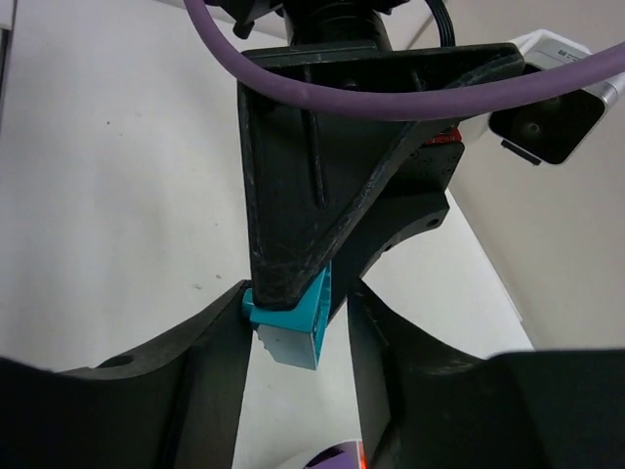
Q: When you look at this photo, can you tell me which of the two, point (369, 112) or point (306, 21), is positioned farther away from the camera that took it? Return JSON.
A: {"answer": "point (306, 21)"}
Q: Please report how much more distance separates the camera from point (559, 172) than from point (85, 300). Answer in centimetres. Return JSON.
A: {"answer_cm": 24.8}
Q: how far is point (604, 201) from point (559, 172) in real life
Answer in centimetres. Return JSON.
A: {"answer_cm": 8.0}
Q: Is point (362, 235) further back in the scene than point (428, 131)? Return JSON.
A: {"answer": true}
